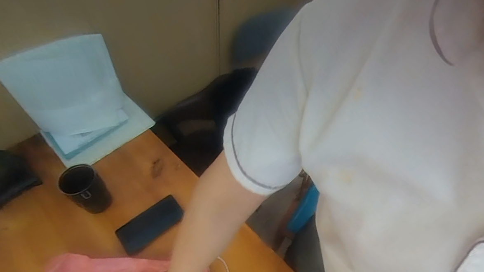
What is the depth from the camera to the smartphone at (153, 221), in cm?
69.8
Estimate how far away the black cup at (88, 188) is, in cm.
65.9
